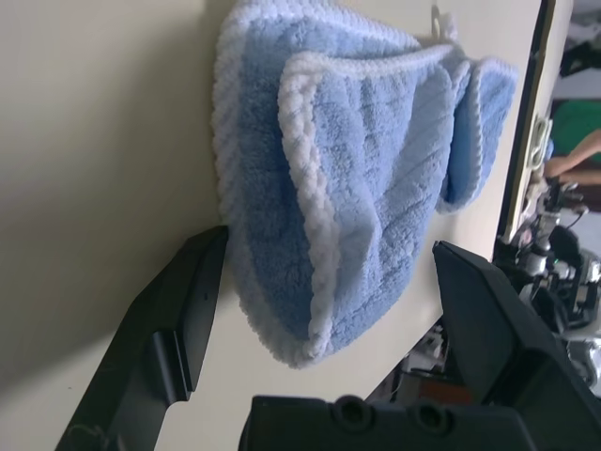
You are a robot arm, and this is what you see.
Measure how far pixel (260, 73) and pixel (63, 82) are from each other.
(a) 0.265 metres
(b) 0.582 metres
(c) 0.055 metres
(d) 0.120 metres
c
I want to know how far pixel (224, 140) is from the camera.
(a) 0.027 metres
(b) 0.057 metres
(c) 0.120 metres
c
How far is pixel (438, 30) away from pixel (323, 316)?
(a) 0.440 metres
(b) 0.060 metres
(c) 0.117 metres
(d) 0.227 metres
d
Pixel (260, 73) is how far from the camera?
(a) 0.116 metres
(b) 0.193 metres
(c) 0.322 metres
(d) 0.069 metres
a
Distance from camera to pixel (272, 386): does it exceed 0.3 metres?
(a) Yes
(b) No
b
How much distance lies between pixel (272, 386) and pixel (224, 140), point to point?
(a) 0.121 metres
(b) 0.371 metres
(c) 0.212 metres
a
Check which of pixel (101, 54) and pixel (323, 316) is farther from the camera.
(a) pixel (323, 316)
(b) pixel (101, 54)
a
